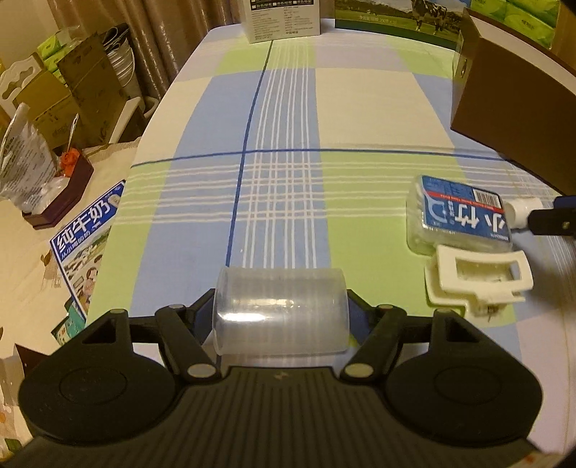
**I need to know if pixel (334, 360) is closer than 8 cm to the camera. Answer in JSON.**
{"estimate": false}

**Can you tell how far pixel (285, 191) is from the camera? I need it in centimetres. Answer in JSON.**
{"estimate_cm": 21.5}

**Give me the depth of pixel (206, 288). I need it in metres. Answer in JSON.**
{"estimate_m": 0.178}

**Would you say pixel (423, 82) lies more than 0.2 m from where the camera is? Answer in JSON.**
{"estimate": true}

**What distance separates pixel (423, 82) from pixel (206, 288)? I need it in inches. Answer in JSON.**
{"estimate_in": 14.4}

